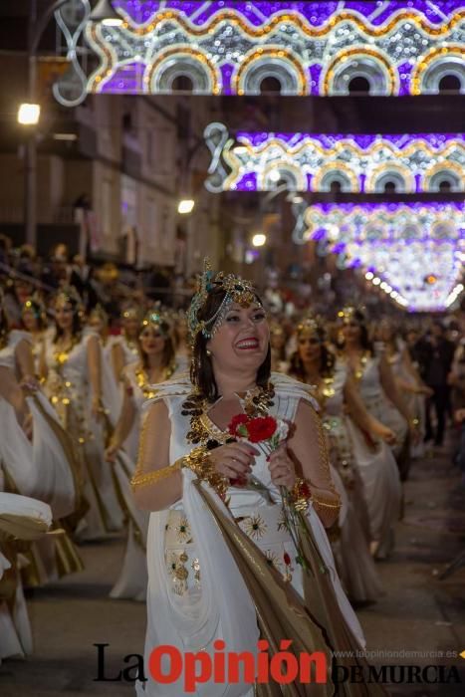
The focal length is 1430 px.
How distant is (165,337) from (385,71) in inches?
240

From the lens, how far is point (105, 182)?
130 feet

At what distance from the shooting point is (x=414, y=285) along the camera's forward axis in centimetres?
6731

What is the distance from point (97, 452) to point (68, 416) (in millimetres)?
509

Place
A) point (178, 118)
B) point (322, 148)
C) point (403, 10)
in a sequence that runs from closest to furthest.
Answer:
point (403, 10) < point (322, 148) < point (178, 118)

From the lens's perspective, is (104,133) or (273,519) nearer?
(273,519)

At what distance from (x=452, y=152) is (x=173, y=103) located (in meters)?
25.6

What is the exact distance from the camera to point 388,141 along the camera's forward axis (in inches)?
930

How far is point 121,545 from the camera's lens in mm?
12242

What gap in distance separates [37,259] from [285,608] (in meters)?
16.3

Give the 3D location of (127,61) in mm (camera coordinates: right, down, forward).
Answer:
(-1163, -3196, 15914)

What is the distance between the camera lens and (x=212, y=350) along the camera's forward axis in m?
5.30

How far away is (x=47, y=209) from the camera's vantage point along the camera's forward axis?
116 ft

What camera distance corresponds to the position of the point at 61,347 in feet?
43.0

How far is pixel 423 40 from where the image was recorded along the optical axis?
15461mm

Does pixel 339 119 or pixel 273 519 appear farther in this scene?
pixel 339 119

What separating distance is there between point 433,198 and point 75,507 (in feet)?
90.6

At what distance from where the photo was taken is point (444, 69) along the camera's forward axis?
15.6m

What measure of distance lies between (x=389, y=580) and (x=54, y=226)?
81.3 ft

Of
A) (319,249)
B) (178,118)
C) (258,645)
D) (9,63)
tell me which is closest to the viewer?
(258,645)

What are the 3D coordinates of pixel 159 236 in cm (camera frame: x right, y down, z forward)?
(-242, -372, 4756)

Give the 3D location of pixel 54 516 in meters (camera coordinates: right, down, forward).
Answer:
(-1.24, 1.17, 9.95)

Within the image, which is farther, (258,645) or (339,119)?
(339,119)
